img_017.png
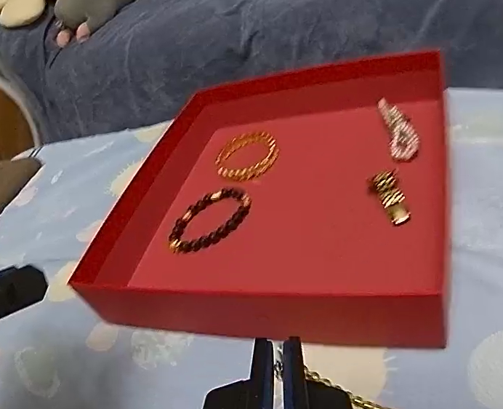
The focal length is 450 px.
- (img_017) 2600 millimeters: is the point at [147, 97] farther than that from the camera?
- No
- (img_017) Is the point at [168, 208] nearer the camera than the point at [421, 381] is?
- No
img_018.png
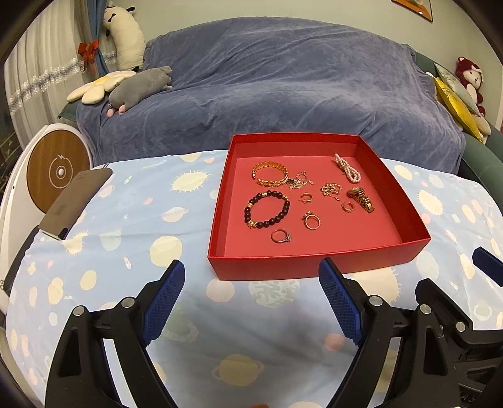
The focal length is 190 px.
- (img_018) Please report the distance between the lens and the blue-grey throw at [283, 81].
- About 828 millimeters
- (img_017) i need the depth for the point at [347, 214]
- About 304 millimeters
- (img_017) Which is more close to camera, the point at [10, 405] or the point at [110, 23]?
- The point at [10, 405]
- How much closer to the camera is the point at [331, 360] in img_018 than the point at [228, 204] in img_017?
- 238 millimeters
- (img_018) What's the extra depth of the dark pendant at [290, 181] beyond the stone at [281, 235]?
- About 66 millimeters
